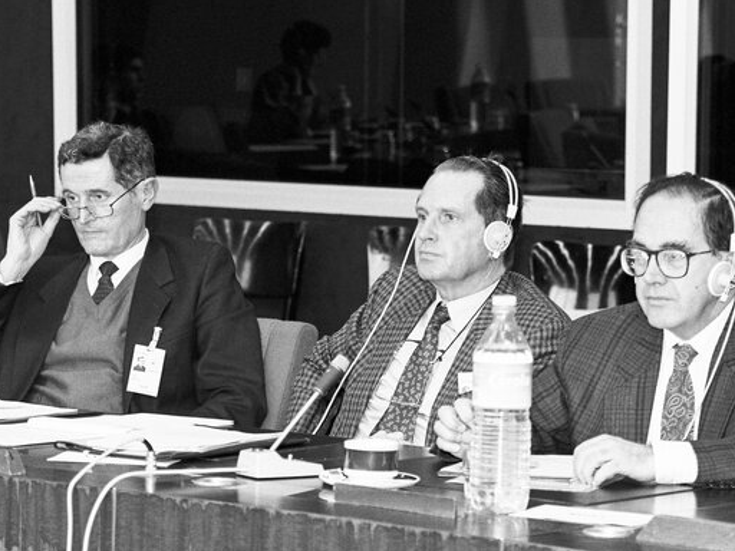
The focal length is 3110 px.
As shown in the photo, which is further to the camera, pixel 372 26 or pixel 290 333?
pixel 372 26

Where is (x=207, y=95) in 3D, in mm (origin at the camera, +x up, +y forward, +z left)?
(622, 10740, 553)

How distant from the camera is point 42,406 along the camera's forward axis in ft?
18.6

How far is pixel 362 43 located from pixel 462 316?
429 cm

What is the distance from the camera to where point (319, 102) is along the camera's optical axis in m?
10.4

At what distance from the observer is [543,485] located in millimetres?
4406

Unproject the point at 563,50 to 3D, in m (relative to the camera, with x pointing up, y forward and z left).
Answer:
(0.70, 9.64, -0.61)

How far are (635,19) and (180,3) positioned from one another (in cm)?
198

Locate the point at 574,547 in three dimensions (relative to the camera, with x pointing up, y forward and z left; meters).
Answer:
(-0.32, 3.61, -0.24)

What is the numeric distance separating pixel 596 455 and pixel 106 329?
7.34 ft

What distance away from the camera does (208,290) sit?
248 inches

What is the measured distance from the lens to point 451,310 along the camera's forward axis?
238 inches

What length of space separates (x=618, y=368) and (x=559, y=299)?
3.85 meters

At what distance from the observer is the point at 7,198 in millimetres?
11255

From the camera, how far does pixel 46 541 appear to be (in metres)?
4.31

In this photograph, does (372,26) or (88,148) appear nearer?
(88,148)

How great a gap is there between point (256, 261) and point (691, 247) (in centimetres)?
495

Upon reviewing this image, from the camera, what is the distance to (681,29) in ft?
30.6

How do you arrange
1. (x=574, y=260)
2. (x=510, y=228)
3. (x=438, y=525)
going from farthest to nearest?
(x=574, y=260)
(x=510, y=228)
(x=438, y=525)

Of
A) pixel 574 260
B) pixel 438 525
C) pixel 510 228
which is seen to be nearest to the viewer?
pixel 438 525

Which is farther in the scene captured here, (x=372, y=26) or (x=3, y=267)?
(x=372, y=26)

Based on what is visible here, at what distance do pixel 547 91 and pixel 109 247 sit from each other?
3.50 metres

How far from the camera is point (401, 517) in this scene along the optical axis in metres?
3.91
